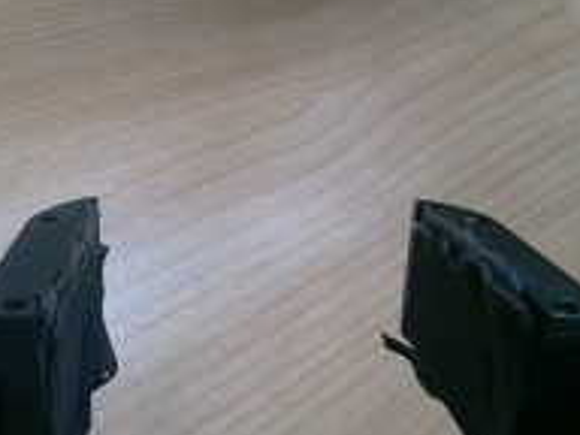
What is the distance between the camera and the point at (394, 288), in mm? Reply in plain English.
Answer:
That's 200mm.
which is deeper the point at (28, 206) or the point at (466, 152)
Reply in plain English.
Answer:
The point at (466, 152), by depth.
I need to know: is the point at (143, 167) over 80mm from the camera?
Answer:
yes
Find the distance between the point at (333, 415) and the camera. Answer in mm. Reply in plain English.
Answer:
Approximately 172mm.
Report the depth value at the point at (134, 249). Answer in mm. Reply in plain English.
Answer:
169mm.
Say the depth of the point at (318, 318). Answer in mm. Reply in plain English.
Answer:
184mm or so.
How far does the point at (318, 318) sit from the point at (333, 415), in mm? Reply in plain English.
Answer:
It's about 26mm.
